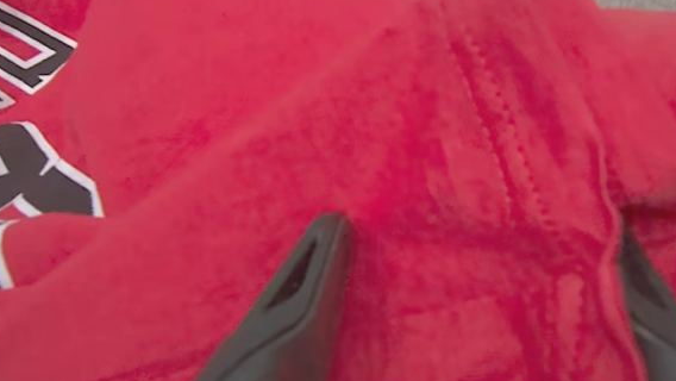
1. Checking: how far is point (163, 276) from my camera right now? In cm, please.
about 11.3 centimetres
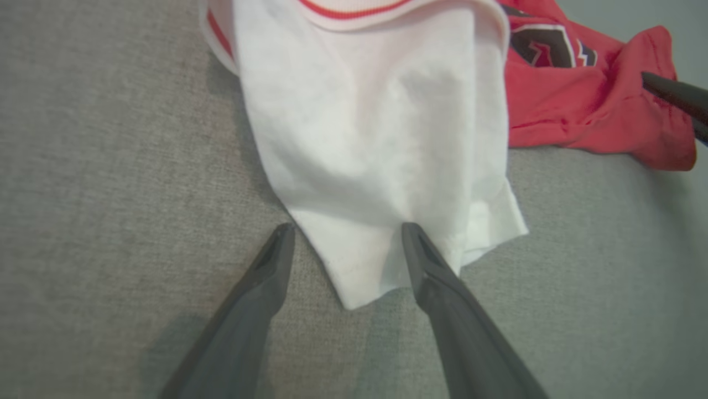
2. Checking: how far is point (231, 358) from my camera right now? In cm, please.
about 5.9 centimetres
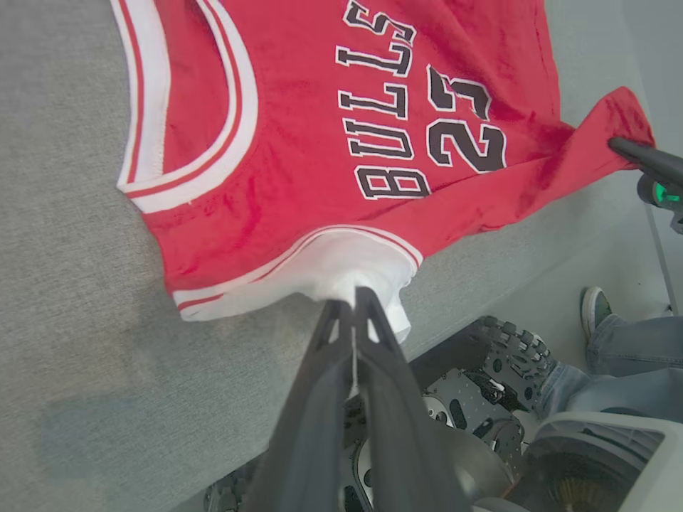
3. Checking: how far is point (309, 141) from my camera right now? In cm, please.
about 25.7 centimetres
